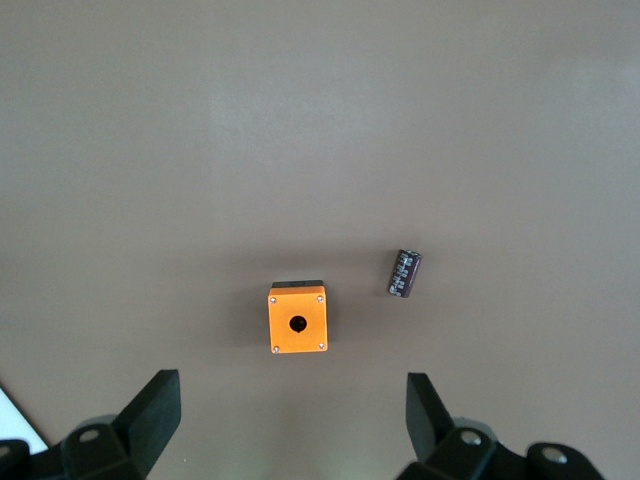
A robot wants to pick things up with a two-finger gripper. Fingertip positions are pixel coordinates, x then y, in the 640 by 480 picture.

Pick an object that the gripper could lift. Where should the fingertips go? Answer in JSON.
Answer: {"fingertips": [[387, 266], [418, 276]]}

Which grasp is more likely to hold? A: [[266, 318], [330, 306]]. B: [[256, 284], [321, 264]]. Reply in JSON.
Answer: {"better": "A", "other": "slips"}

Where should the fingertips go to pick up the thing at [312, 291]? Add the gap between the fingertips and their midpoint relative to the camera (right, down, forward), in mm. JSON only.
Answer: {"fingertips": [[265, 316], [332, 313]], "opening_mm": 90, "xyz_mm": [-31, 98, 517]}

